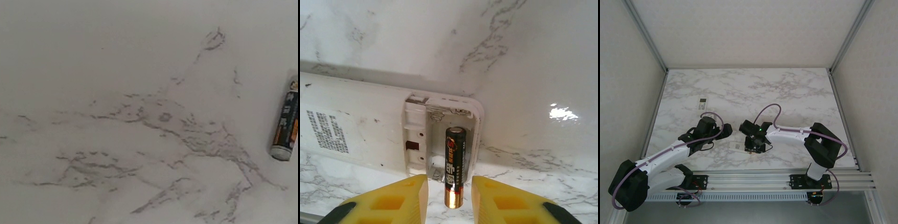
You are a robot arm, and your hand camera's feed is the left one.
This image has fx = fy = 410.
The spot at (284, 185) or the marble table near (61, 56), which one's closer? The marble table near (61, 56)
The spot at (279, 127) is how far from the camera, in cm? About 19.1 centimetres
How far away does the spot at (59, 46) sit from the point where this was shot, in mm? About 159 millimetres
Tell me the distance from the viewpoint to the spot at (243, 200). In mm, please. About 182 millimetres
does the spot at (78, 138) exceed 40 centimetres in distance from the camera No
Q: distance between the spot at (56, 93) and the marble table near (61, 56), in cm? About 1.5 centimetres
